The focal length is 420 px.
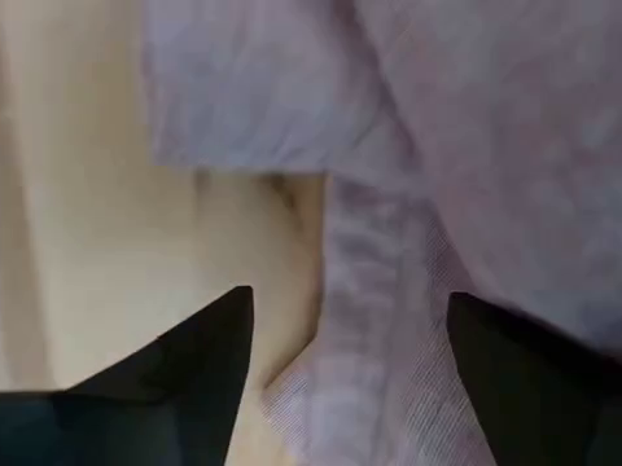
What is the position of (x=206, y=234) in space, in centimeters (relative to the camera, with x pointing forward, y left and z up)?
(13.1, 3.2, -0.1)

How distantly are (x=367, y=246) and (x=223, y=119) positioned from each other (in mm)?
60

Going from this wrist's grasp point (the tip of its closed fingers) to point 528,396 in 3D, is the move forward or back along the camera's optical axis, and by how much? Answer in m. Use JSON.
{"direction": "back", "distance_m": 0.035}

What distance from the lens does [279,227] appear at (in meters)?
0.140

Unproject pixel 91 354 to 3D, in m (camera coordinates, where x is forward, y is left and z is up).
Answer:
(0.128, 0.067, -0.037)

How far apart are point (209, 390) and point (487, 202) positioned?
67 millimetres

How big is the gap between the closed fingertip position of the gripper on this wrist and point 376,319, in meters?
0.037

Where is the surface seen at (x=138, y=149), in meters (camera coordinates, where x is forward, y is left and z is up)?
(0.116, 0.048, 0.023)

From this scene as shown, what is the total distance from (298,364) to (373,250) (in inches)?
2.14

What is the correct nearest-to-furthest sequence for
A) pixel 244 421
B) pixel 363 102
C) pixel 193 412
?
pixel 193 412
pixel 363 102
pixel 244 421

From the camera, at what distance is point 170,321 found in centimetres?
13.5

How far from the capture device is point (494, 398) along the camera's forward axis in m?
0.084

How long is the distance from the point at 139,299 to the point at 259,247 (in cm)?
4.0

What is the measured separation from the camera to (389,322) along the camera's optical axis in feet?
0.460

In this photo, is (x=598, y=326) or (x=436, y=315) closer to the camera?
(x=598, y=326)

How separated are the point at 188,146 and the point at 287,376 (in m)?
0.091

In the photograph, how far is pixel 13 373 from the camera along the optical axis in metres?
0.121

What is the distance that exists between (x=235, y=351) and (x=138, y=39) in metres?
0.083

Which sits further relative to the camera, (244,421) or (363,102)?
(244,421)

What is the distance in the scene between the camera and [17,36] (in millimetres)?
99

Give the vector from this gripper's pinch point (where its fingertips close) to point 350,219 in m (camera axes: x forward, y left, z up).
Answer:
(0.028, -0.001, 0.024)

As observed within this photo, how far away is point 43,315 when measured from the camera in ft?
0.391

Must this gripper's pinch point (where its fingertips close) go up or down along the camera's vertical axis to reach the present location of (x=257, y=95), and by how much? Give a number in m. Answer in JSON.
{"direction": "up", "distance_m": 0.056}

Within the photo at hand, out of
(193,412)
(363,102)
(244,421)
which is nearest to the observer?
(193,412)

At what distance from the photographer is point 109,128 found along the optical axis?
0.369 ft

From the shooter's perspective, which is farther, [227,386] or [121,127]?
[121,127]

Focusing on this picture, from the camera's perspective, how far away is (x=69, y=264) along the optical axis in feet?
0.387
